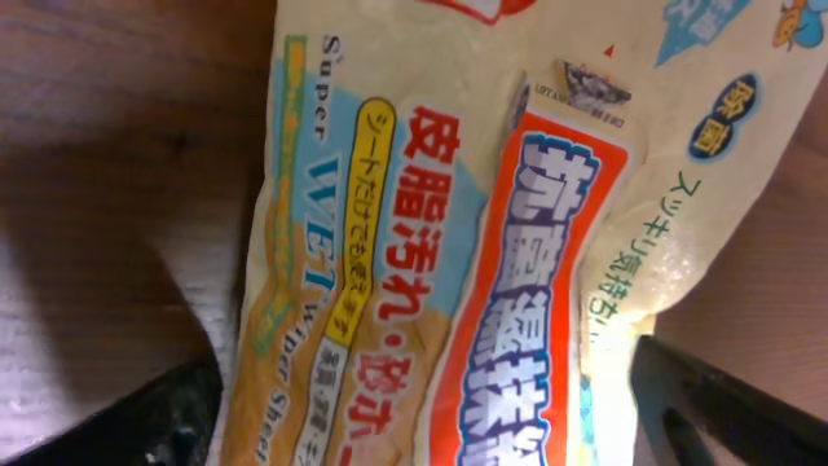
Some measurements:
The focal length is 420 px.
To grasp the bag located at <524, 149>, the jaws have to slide right.
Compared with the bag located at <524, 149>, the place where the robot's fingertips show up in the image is lower.
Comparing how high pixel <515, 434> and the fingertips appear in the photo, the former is lower.
